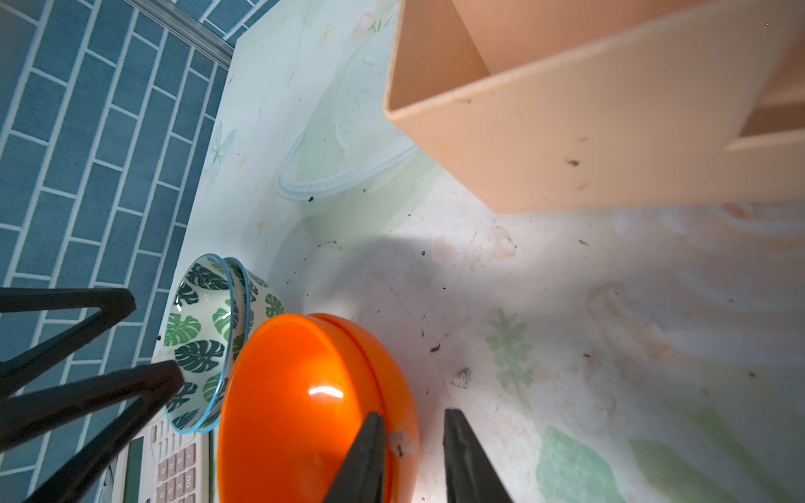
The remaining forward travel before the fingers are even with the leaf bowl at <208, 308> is 6.0 inches.
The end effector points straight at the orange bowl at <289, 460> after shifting 2.6 inches left and 3.1 inches down.
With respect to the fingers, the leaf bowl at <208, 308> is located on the left.
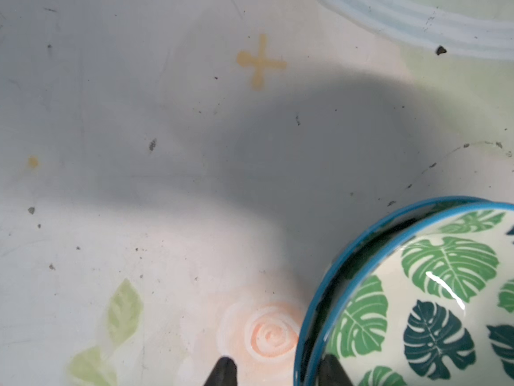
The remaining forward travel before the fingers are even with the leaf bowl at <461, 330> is 1.5 inches.
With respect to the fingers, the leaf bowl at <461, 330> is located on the right.
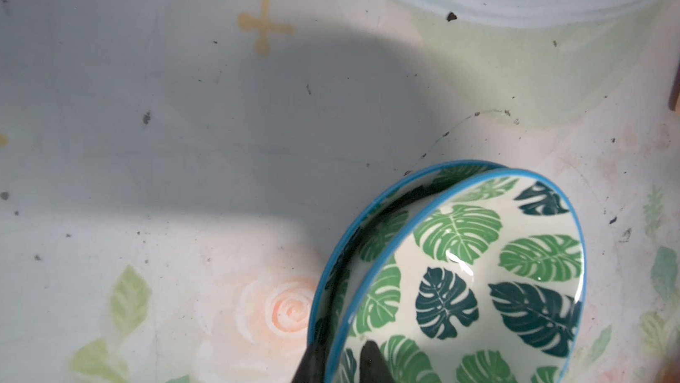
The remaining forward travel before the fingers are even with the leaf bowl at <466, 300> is 1.7 inches.
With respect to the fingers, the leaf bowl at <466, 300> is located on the right.
